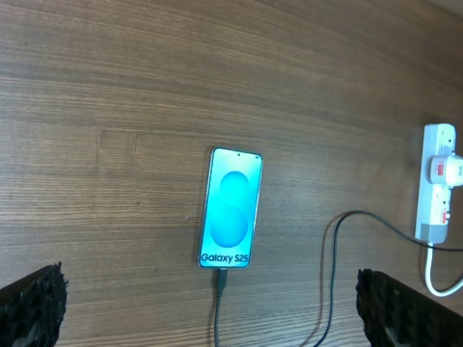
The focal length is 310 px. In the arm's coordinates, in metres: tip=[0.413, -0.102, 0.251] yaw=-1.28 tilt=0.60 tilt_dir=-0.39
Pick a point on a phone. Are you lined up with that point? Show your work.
Phone: pixel (234, 170)
Going straight down, the gripper lands at: (118, 204)
Gap right in the picture: about 0.137 m
Gap up in the picture: about 0.040 m
Picture right, in the arm's axes = (cos(yaw), sin(yaw)) = (cos(-1.28), sin(-1.28)) = (0.287, -0.958)
Picture up, in the arm's axes = (-sin(yaw), cos(yaw)) = (0.958, 0.287)
Move = gap right * picture right + gap up * picture up = 0.137 * (0.287, -0.958) + 0.040 * (0.958, 0.287) = (0.078, -0.120) m
Goal = tip + move = (0.413, -0.102) + (0.078, -0.120) = (0.491, -0.222) m
Distance to move = sqrt(0.078^2 + (-0.120)^2) = 0.143 m
Lined up (within 0.02 m)? 0.143 >= 0.02, so no
